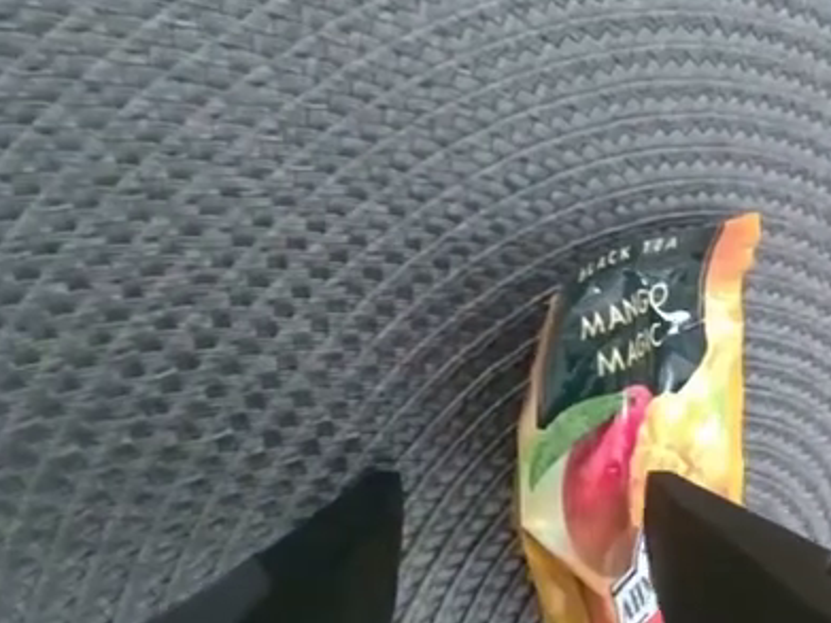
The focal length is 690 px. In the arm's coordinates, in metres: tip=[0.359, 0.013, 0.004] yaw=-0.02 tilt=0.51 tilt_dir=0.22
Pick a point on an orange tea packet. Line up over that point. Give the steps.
Orange tea packet: at (634, 405)
Where the gripper would land: (526, 506)
Offset right in the picture ≈ 0.009 m
Offset up in the picture ≈ 0.019 m
Picture right, in the arm's axes = (cos(yaw), sin(yaw)) = (cos(-0.02), sin(-0.02)) = (1.000, -0.020)
Picture up, in the arm's axes = (-sin(yaw), cos(yaw)) = (0.020, 1.000)
Move = offset right · picture right + offset up · picture up = 0.009 · (1.000, -0.020) + 0.019 · (0.020, 1.000) = (0.009, 0.019) m
Target = tip + move = (0.359, 0.013) + (0.009, 0.019) = (0.368, 0.032) m
Distance to move = √(0.009² + 0.019²) = 0.021 m
Lined up before moving (within 0.02 m)? 0.021 ≥ 0.02, so no
